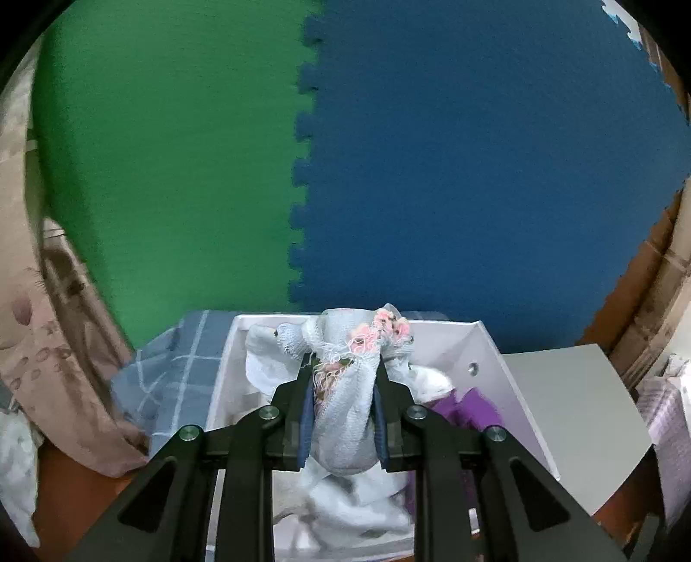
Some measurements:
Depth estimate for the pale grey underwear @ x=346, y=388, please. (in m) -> About 0.103 metres.
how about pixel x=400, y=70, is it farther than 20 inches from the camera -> no
